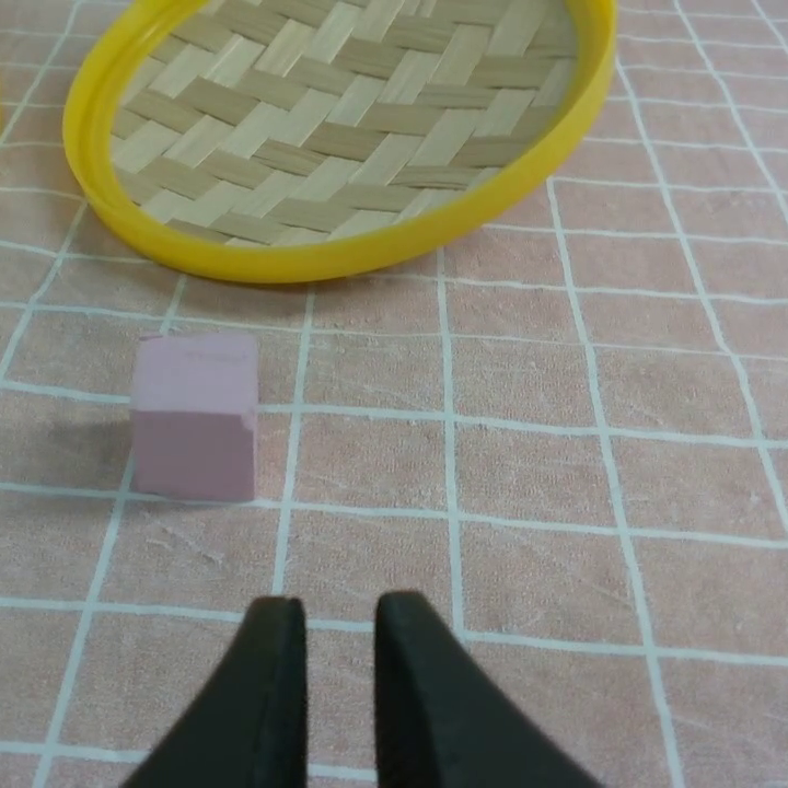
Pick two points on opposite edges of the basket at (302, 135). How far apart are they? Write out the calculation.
True size ≈ 20.9 cm
Opposite edges: (65, 141), (577, 141)
Apparent size = 577 − 65 = 512 px
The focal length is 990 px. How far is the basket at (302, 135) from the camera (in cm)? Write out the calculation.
Distance = focal length × true size / apparent size = 990 × 20.9 / 512 = 40.4 cm
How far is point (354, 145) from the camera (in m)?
0.421
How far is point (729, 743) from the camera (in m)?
0.242
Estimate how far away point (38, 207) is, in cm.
41.3
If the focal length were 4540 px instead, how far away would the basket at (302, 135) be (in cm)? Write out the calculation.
Distance = focal length × true size / apparent size = 4540 × 20.9 / 512 = 185.3 cm
